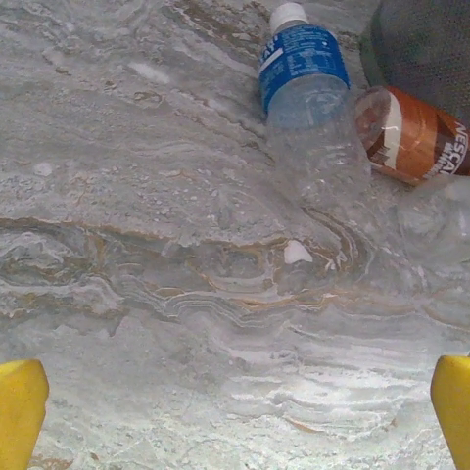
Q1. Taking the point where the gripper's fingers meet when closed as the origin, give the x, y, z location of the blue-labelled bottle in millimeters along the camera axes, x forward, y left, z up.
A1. [149, -54, 86]

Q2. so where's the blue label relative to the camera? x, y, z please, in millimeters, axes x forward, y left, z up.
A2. [266, -50, 130]

